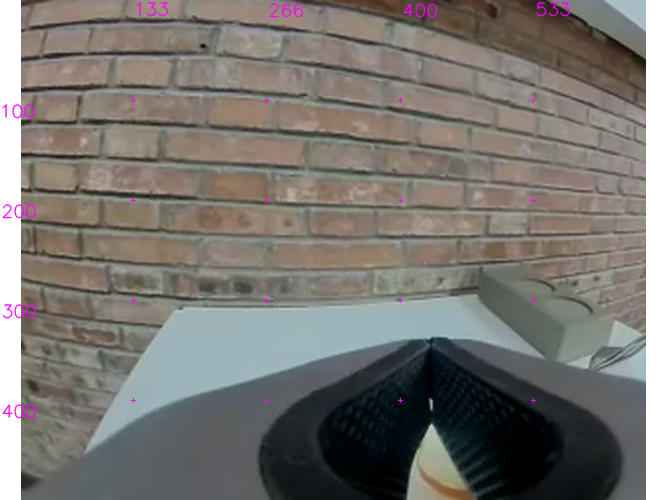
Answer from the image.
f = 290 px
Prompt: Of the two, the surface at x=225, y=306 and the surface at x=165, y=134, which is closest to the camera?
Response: It looks like the surface at x=165, y=134 is nearer.

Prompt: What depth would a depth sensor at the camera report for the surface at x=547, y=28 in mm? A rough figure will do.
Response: It's 423 millimeters away.

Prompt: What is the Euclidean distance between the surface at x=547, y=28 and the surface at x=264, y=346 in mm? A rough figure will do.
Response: 833 millimeters

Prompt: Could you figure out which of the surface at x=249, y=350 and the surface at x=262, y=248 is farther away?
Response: The more distant is the surface at x=262, y=248.

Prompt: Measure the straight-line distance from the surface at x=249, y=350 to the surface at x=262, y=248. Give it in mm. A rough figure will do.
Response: About 167 millimeters.

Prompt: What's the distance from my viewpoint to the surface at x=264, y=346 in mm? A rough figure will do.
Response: It's roughly 436 millimeters from the lens.

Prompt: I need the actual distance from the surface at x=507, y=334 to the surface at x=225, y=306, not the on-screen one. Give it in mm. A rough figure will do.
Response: roughly 481 millimeters

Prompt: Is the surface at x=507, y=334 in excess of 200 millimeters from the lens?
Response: yes

